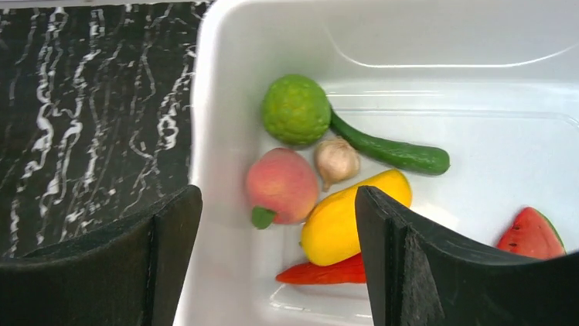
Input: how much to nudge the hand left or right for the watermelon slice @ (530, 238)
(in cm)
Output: 23.0 centimetres right.
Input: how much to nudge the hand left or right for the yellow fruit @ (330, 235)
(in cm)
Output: 4.1 centimetres right.
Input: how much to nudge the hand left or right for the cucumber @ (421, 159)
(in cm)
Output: 13.6 centimetres right.
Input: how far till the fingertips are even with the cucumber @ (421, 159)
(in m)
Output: 0.123 metres.
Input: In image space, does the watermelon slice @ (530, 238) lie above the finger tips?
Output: No.
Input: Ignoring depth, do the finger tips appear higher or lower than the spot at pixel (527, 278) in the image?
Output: Higher.
